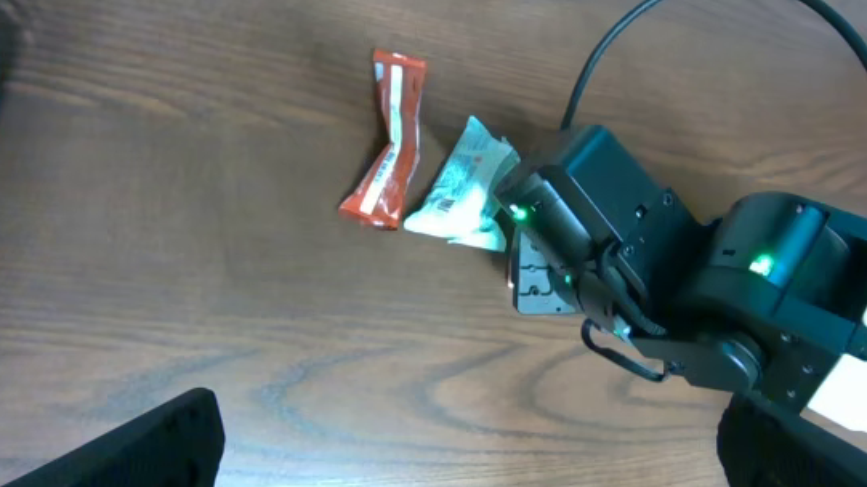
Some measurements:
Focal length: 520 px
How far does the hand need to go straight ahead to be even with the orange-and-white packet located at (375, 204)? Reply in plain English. For the fingertips to be even with the orange-and-white packet located at (375, 204), the arm must advance 32.2 cm.
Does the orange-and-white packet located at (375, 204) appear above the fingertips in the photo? Yes.
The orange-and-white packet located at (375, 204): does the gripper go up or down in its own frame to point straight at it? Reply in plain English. For pointing at the orange-and-white packet located at (375, 204), the required vertical shift in gripper coordinates is down.
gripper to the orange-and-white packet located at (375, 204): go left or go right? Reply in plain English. Compared with the jaws, the orange-and-white packet located at (375, 204) is off to the left.
